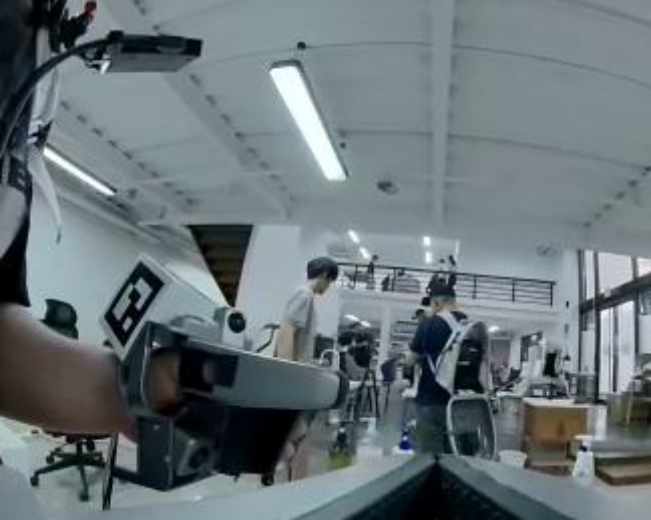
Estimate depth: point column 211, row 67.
2216 mm

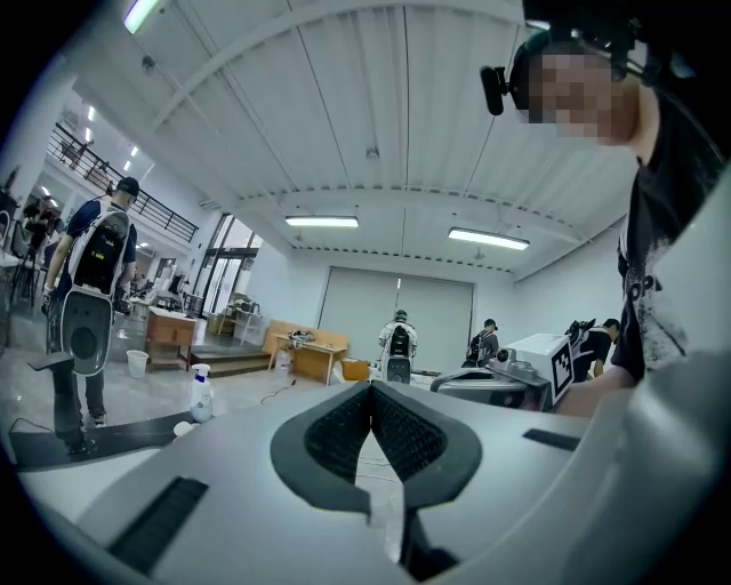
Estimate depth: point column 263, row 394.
1943 mm

